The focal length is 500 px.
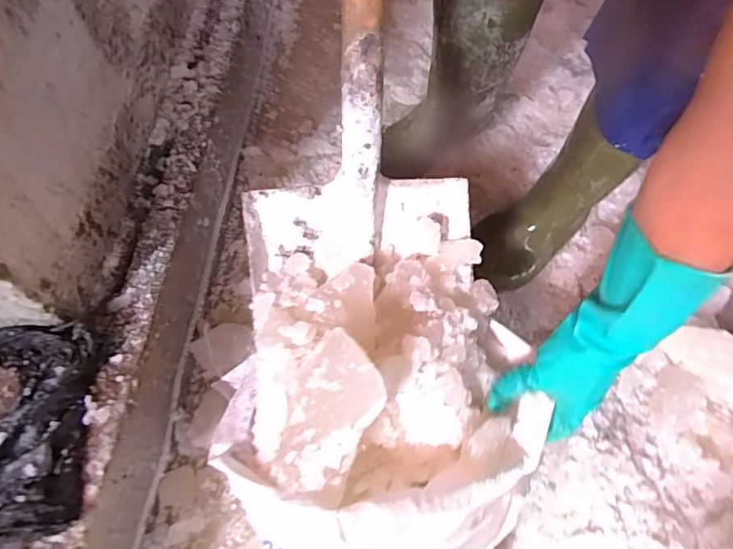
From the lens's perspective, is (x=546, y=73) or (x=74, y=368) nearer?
(x=74, y=368)

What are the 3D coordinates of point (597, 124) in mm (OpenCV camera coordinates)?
(257, -168, 541)

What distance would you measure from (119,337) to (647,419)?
1.985ft

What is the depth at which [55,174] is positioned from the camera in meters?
0.454

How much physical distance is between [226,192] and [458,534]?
0.530 m

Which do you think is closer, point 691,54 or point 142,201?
point 691,54

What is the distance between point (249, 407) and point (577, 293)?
1.547 ft

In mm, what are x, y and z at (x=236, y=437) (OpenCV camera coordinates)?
(-116, 146, 470)

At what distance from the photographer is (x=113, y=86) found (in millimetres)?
536

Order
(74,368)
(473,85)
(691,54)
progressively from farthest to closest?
(473,85) > (74,368) > (691,54)

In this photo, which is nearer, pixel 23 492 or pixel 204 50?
pixel 23 492

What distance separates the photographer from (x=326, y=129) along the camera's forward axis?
2.654ft

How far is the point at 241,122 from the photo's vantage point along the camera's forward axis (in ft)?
2.523

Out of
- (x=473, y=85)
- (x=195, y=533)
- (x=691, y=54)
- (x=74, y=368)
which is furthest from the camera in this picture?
(x=473, y=85)

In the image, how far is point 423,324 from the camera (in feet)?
1.506

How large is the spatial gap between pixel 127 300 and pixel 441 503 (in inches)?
14.34

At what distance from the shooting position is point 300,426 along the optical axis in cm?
40.3

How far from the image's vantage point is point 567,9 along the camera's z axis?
0.998 meters

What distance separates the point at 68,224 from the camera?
476mm

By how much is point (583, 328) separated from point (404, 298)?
0.524 ft

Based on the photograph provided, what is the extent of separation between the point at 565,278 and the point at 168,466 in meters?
0.557

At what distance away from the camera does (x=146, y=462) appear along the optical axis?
53.0 centimetres

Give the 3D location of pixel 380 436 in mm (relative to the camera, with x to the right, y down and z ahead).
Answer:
(13, 139, 448)
